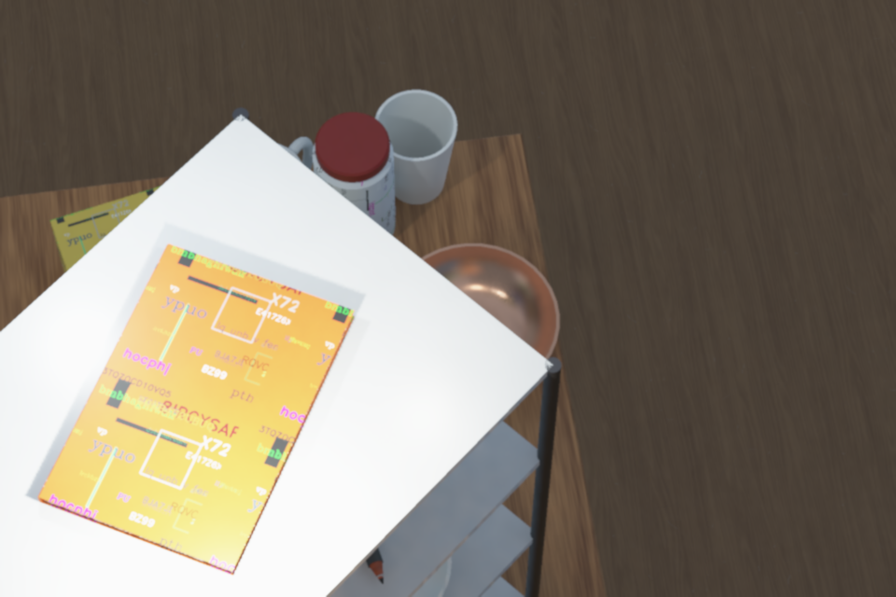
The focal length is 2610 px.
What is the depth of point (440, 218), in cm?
244.1
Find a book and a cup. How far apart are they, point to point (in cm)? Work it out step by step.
Book: pixel (198, 409), depth ≈ 181.1 cm
Cup: pixel (419, 143), depth ≈ 245.0 cm
Difference in the image plane ≈ 26.7 cm
Depth difference = 245.0 - 181.1 = 63.9 cm
Total distance = √(difference in the image plane² + depth difference²) = √(26.7² + 63.9²) = 69.3 cm
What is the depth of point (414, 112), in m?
2.411
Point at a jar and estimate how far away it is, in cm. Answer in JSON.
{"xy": [358, 164], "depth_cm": 229.3}
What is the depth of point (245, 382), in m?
1.820
